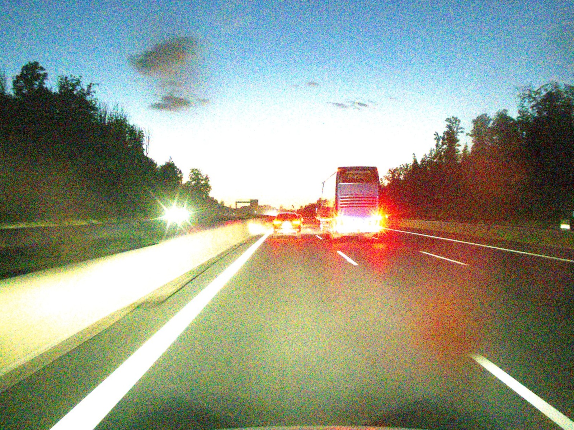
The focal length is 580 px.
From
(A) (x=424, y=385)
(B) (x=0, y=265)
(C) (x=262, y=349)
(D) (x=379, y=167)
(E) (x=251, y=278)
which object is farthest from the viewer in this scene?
(D) (x=379, y=167)

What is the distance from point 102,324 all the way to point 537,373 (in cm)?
556

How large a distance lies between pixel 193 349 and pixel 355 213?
24.9 m

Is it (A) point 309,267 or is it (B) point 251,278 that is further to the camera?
(A) point 309,267

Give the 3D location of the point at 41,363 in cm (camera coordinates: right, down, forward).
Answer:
(-252, 145, 601)

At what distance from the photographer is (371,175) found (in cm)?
3113

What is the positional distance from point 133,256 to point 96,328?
331cm

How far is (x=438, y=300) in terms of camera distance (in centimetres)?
1035

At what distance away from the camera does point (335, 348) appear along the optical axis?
669cm

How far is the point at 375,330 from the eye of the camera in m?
7.68

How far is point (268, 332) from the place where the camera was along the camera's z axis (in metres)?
7.60

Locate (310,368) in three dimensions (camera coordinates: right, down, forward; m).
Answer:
(0.24, 1.48, 5.86)

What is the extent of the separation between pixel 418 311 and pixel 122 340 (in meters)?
4.68

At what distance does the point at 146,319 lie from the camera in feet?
27.6

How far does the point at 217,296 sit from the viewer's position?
36.0 feet

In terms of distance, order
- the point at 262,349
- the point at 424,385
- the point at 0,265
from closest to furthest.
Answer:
the point at 424,385, the point at 262,349, the point at 0,265

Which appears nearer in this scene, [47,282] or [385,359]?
[385,359]

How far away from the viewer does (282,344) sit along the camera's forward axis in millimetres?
6848

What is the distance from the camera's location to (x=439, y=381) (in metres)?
5.46

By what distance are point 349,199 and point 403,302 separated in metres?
21.0

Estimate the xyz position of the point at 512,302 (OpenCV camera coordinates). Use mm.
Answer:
(4011, 1480, 10210)

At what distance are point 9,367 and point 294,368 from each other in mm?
2728

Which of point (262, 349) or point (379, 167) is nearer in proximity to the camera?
point (262, 349)
